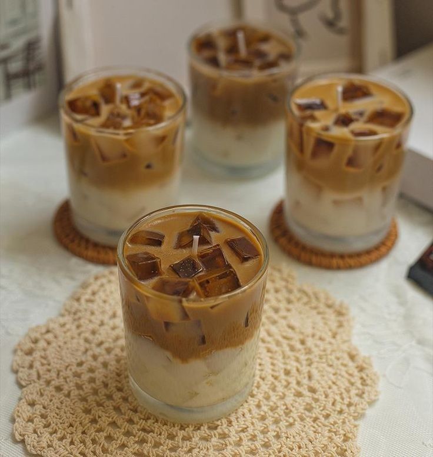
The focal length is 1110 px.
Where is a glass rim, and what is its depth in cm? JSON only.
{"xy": [192, 207], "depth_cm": 61.2}
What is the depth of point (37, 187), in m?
0.784
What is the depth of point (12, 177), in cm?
78.8
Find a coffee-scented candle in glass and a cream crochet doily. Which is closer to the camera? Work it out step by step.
Coffee-scented candle in glass: pixel (192, 309), depth ≈ 55.0 cm
Cream crochet doily: pixel (263, 426), depth ≈ 61.0 cm
Compare the depths: 55.0 < 61.0
Answer: coffee-scented candle in glass
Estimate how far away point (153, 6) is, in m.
0.824
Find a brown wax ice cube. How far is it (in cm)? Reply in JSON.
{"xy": [217, 282], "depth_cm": 56.6}
